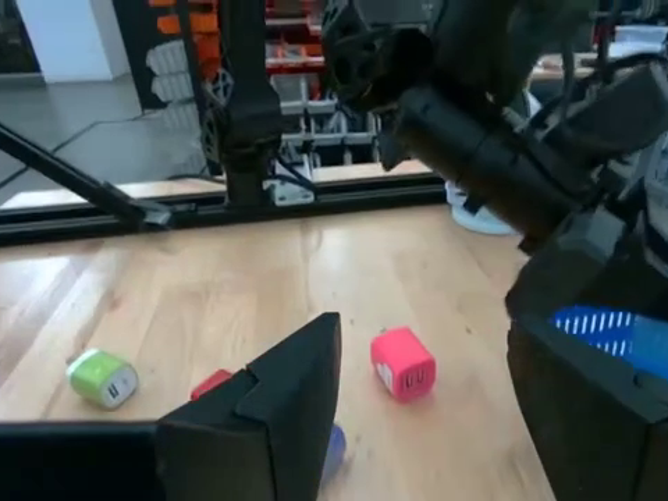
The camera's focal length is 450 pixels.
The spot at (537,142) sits 0.238 m from the camera.
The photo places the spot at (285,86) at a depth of 2.129 m.
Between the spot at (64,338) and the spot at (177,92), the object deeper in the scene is the spot at (177,92).
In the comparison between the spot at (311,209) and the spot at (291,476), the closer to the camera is the spot at (291,476).
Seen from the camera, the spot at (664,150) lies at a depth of 2.553 m.
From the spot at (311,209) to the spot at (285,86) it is 1.706 m.
